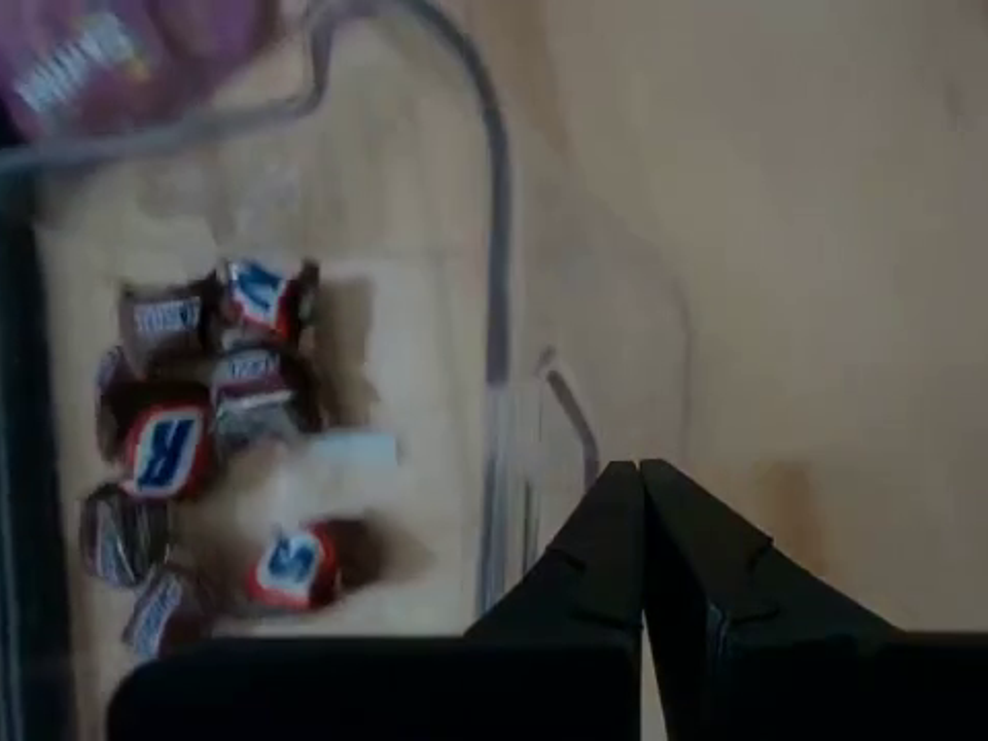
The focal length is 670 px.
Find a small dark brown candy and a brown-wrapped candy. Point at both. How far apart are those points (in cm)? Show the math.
Small dark brown candy: pixel (165, 315), depth ≈ 22.0 cm
Brown-wrapped candy: pixel (266, 305), depth ≈ 20.7 cm
Gap in the image plane ≈ 4.0 cm
Depth gap = 22.0 - 20.7 = 1.3 cm
Distance = √(gap in the image plane² + depth gap²) = √(4.0² + 1.3²) = 4.2 cm
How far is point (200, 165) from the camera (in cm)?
26.7
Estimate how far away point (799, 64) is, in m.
0.161
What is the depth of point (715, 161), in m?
0.170
